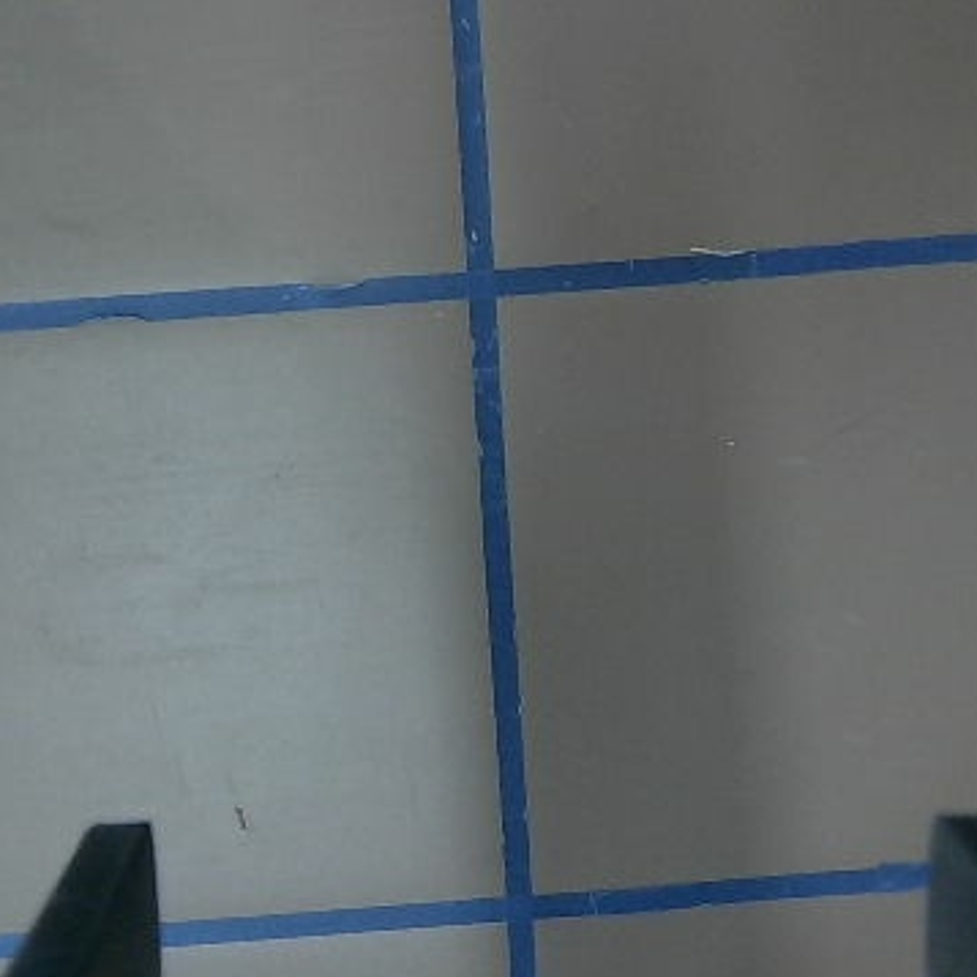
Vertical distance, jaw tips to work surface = 303 mm
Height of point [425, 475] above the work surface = 0 mm
